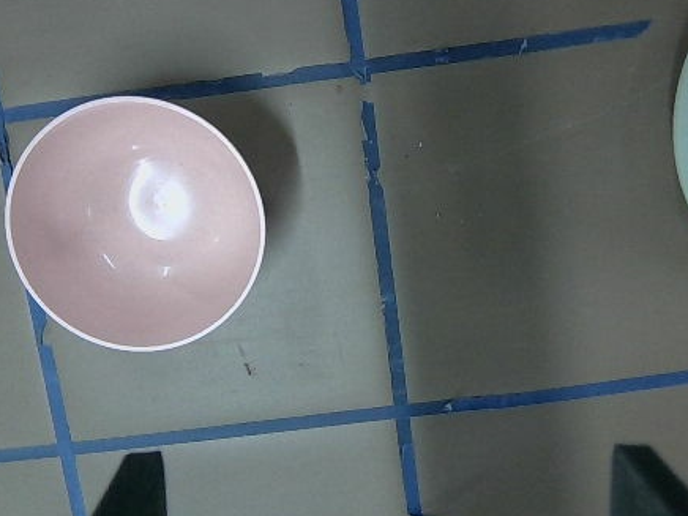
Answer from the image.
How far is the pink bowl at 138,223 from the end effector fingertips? Something like 34.8 cm.
